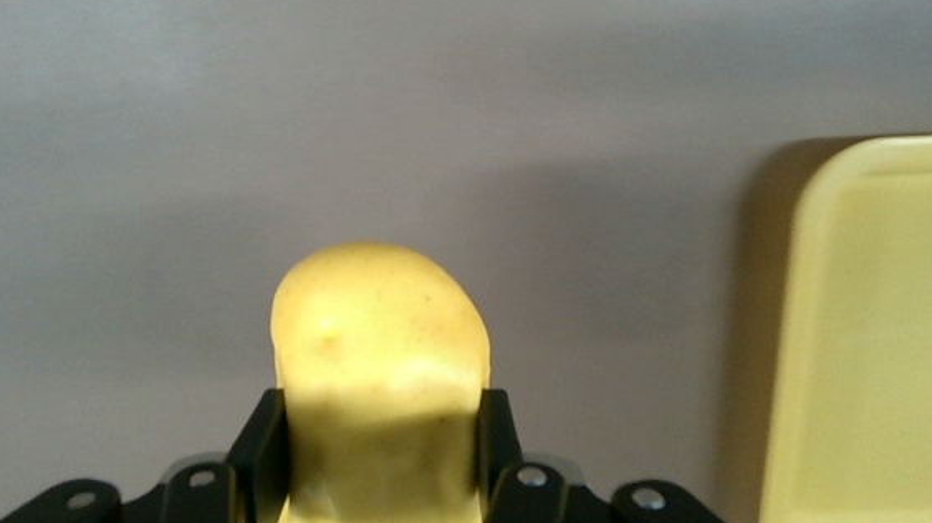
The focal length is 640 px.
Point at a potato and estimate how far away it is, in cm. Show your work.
Location: (381, 346)
Edges: (288, 420), (474, 420)
Size in the image = 474 - 288 = 186 px
Real size ≈ 4.1 cm
Distance = focal length * real size / size in the image = 640 * 4.1 / 186 = 14.1 cm
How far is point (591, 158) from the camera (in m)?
0.308
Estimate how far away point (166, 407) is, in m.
0.346
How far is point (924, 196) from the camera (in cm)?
30.8
